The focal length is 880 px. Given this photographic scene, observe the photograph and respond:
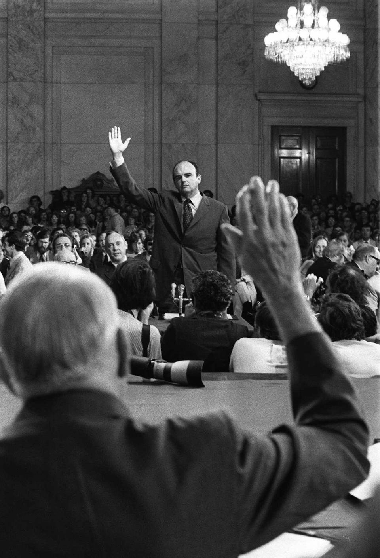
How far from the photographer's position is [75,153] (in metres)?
19.0

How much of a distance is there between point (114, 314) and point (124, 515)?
0.85 ft

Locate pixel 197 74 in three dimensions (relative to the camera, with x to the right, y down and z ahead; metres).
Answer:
(0.16, -4.33, 18.69)

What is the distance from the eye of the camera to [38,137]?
734 inches

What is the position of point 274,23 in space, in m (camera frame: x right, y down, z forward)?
(1.83, -5.56, 19.17)

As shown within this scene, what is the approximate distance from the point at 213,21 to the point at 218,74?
1.13 meters

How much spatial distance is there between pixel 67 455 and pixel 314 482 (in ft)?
1.11

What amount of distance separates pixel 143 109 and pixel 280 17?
11.9ft

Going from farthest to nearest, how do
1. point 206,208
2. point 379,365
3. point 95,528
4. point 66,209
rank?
point 66,209, point 206,208, point 379,365, point 95,528

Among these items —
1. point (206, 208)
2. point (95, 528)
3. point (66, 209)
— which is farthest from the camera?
point (66, 209)

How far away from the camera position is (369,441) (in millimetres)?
1344

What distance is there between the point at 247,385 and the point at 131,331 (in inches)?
43.2

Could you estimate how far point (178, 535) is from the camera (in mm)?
1106

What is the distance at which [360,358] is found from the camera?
147 inches

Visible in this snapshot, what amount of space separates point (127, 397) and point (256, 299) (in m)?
5.04

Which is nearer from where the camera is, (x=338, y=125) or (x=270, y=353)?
(x=270, y=353)

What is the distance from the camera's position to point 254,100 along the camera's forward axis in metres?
19.0

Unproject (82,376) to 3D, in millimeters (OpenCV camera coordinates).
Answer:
(-139, 125, 1136)

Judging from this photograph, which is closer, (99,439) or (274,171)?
(99,439)

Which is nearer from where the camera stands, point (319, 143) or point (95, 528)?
point (95, 528)

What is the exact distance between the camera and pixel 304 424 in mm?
1258

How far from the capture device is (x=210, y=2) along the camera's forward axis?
741 inches

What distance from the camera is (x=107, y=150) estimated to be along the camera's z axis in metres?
19.1
